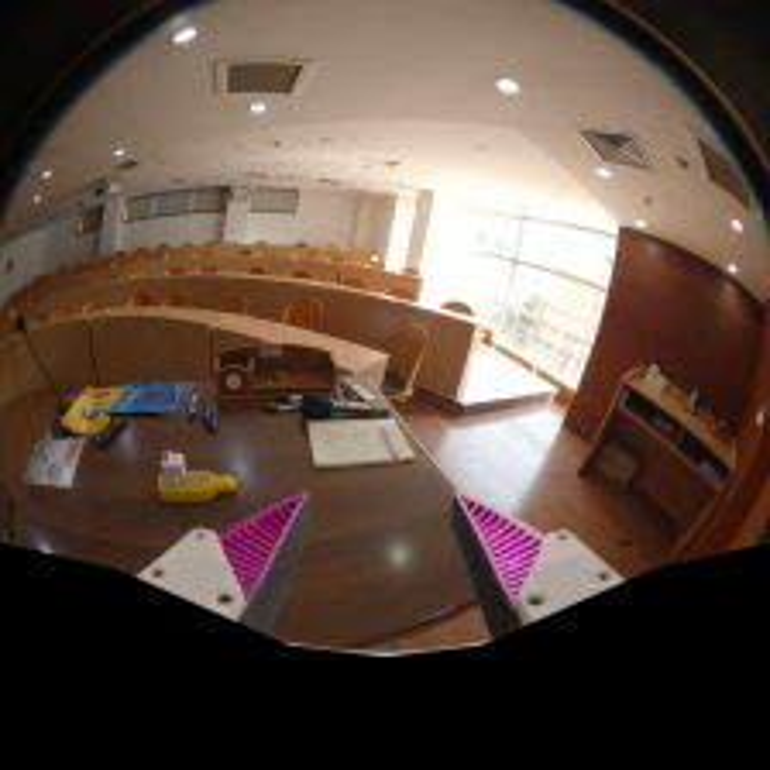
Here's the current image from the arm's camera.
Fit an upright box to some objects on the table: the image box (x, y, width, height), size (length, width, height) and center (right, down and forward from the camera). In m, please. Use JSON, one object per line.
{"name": "yellow bottle", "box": [158, 471, 79, 31], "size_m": [0.178, 0.050, 0.036], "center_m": [-0.389, 0.217, 0.509]}

